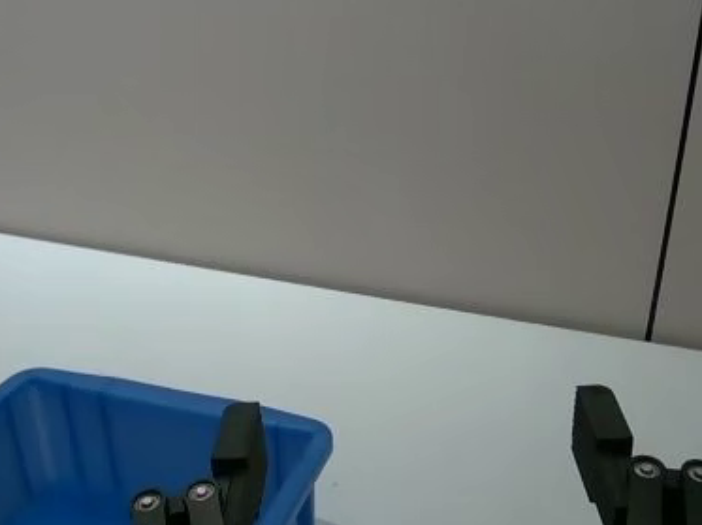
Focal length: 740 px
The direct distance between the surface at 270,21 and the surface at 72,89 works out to 195 mm.
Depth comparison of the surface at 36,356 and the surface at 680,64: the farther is the surface at 36,356.
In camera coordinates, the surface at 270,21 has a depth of 558 mm.
